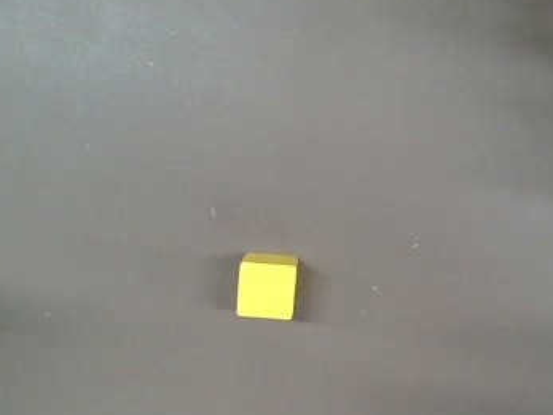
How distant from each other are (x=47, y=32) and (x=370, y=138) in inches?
12.11

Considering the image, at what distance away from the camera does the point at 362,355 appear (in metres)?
0.590

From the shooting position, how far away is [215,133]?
58.1cm

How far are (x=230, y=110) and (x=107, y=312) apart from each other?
0.750 feet

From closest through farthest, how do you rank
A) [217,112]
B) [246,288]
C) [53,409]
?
[246,288] < [217,112] < [53,409]

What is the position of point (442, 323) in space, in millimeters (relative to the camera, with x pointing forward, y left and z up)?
(579, -160, -112)

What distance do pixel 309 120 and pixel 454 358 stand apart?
0.876 feet

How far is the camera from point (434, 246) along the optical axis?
0.572 m

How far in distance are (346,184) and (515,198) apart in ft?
0.517

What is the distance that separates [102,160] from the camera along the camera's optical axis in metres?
0.594

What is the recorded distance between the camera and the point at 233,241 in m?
0.590

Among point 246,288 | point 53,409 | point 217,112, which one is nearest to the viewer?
point 246,288

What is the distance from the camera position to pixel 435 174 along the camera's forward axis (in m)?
0.565

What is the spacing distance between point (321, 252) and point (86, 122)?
24.8 centimetres

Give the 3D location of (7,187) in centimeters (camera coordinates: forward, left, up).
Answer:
(60.6, 25.4, 1.8)

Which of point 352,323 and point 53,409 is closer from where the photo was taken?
point 352,323

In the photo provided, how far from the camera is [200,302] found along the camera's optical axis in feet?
1.969

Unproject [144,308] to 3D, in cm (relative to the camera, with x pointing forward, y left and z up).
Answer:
(60.6, 12.8, -9.9)

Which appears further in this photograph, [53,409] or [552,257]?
[53,409]

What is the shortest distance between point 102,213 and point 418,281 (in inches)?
12.08

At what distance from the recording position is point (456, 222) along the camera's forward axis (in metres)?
0.568

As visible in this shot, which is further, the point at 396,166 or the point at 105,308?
the point at 105,308

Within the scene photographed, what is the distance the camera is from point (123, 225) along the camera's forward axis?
0.599 metres
